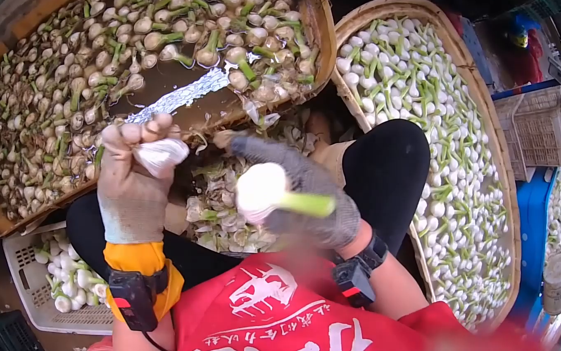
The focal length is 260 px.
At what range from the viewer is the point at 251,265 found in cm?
32.0

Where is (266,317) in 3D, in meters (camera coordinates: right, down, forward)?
(-0.011, 0.148, 0.239)

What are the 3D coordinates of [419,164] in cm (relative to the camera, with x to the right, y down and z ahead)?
(24.8, -2.2, 40.4)

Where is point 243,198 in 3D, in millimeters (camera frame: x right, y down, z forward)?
(-31, 20, 212)

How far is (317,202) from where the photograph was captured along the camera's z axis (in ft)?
0.60

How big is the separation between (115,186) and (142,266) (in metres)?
0.09

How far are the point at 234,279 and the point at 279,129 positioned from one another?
52.2 centimetres

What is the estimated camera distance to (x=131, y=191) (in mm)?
221

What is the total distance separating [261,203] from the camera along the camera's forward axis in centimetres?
21.0

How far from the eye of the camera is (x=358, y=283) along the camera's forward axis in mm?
248

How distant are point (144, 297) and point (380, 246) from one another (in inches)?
10.37

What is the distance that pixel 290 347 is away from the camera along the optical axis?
0.20 metres

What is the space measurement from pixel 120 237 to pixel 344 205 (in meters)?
0.23

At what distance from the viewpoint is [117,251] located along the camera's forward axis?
0.21m

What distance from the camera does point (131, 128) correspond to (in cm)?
21.6

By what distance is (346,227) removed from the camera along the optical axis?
0.818 feet
